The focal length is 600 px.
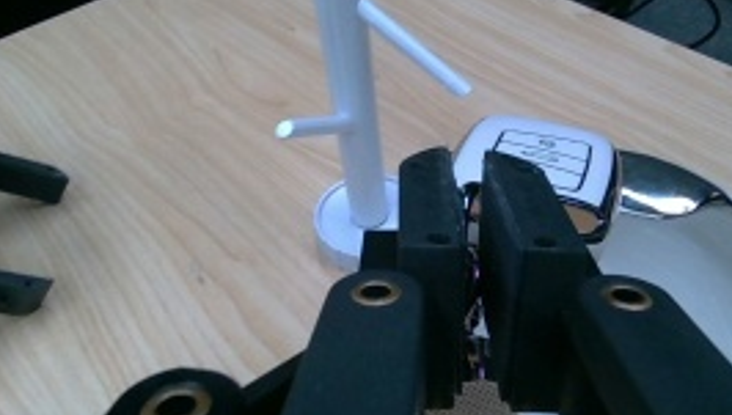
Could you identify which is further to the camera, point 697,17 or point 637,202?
point 697,17

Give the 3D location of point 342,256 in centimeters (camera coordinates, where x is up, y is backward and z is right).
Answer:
(-2.5, -30.4, -1.1)

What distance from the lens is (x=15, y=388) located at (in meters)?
0.29

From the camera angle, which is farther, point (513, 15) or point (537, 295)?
point (513, 15)

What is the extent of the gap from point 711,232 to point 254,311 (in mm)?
209

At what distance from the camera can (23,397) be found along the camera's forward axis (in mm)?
289

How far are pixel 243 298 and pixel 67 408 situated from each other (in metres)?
0.09

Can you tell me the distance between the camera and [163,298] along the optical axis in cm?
31.6

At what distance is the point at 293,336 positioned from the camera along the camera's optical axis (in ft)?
0.95

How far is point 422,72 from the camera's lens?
41.9 centimetres

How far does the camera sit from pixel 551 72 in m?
0.40

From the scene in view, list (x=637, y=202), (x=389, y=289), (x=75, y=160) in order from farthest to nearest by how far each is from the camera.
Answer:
1. (x=75, y=160)
2. (x=637, y=202)
3. (x=389, y=289)

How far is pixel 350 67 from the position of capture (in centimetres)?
24.1

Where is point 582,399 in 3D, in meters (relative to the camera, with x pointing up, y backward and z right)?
(-0.023, -0.071, 0.026)

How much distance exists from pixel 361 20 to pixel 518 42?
0.782ft

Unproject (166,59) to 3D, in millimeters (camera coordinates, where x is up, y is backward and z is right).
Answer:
(114, -467, -152)

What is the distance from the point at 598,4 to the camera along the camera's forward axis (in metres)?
1.51

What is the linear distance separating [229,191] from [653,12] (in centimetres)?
155.1

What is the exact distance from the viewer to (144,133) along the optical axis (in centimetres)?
40.9

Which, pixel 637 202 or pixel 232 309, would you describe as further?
pixel 232 309

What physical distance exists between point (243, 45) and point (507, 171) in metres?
0.41

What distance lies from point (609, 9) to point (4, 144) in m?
1.51

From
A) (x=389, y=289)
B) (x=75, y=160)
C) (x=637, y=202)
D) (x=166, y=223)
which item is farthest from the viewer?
(x=75, y=160)
